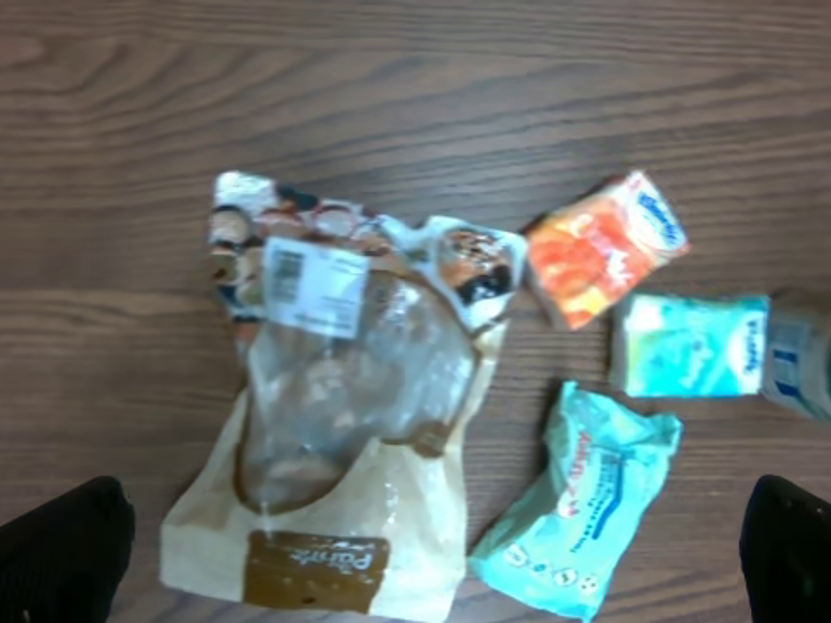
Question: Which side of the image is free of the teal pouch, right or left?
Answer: Left.

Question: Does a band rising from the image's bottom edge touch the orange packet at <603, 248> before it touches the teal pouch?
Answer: No.

